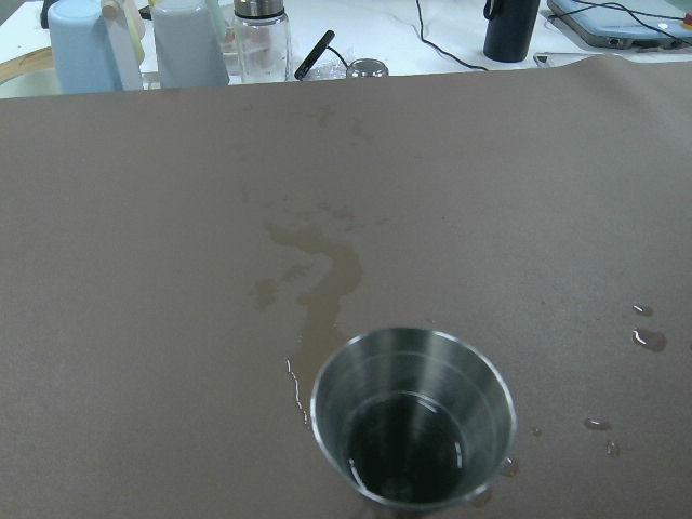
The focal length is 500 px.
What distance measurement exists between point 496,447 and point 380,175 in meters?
0.296

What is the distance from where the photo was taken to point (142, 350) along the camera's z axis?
267 mm

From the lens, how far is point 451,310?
0.952ft

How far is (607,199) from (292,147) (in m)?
0.246

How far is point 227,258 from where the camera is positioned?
31.9 centimetres

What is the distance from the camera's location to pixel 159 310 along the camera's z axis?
28.7 cm

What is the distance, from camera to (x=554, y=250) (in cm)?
32.9

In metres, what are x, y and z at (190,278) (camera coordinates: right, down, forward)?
(-0.095, 0.010, 0.307)

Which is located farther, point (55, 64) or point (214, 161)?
point (55, 64)

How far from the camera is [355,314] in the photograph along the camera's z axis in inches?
11.33

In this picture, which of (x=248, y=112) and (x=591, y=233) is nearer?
(x=591, y=233)

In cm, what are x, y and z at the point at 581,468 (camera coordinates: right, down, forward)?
(10.5, 9.2, 22.4)

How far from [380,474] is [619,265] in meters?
0.243

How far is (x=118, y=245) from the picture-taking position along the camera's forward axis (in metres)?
0.327

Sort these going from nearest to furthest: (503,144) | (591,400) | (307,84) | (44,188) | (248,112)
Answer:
(591,400), (44,188), (503,144), (248,112), (307,84)

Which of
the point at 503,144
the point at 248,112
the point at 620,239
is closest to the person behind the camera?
the point at 620,239

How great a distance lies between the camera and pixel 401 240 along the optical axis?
1.096ft

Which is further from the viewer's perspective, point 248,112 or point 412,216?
point 248,112

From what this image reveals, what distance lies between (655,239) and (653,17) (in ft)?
2.460

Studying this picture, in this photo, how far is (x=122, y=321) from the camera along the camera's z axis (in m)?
0.282

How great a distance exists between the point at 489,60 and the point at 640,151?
462 mm

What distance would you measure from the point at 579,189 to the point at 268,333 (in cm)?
25.7

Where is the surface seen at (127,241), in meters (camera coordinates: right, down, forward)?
(-0.144, -0.014, 0.330)
